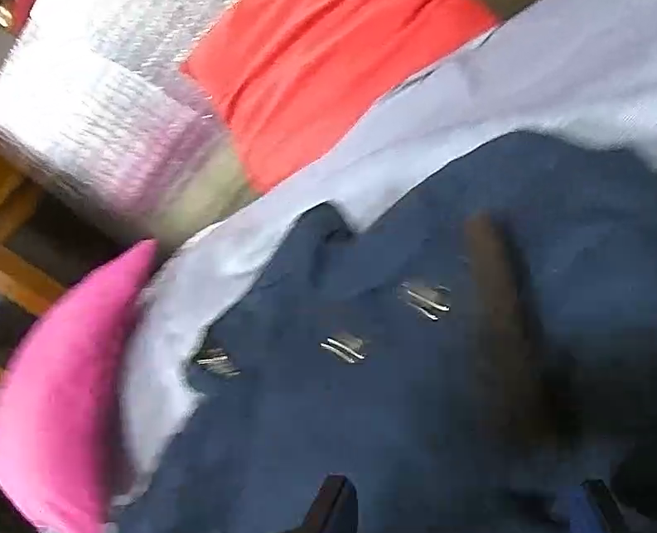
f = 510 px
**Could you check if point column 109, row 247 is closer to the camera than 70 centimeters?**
No.

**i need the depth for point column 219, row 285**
58.4 centimeters.

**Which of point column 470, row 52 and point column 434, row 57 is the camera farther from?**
Point column 434, row 57.

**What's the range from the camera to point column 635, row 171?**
16.7 centimeters.

